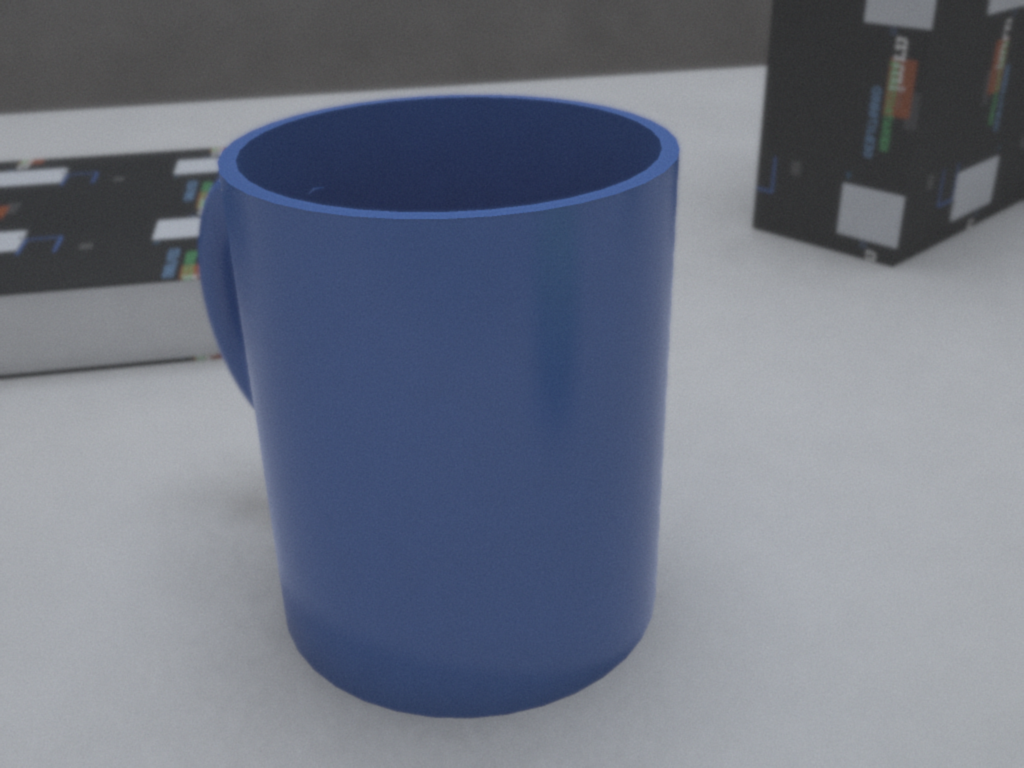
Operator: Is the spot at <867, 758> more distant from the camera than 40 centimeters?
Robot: no
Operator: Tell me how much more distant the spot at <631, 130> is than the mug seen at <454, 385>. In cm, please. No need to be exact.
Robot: 4 centimeters
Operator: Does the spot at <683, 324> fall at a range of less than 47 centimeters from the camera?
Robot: yes
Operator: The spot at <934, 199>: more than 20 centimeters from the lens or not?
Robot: yes
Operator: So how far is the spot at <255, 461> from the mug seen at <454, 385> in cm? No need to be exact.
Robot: 13 centimeters
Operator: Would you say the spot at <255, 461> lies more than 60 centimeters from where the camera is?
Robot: no
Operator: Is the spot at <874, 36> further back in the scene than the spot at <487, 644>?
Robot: yes
